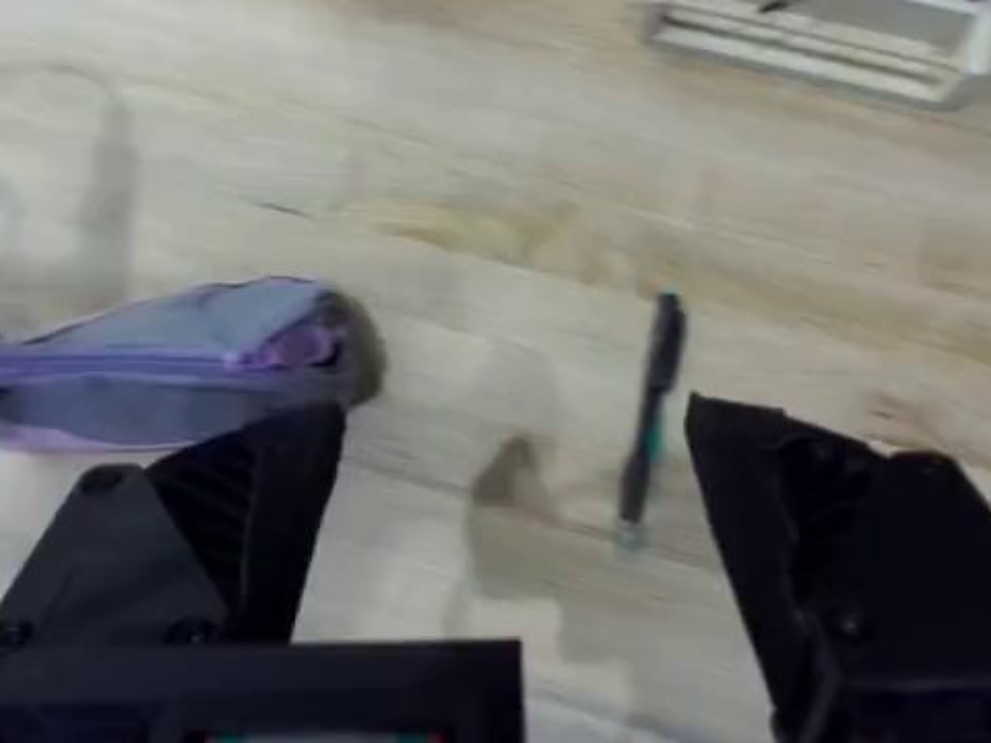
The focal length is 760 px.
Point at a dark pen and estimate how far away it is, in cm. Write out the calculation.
Location: (653, 413)
Opposite edges: (625, 547), (676, 294)
Size in the image = √((676 - 625)² + (547 - 294)²) = 258 px
Actual size ≈ 14.3 cm
Depth = focal length · actual size / size in the image = 760 · 14.3 / 258 = 42.1 cm
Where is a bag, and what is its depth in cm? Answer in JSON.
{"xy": [151, 370], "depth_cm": 34.9}
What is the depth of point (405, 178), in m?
0.454
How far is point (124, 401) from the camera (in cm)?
37.0
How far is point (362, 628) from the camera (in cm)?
41.3
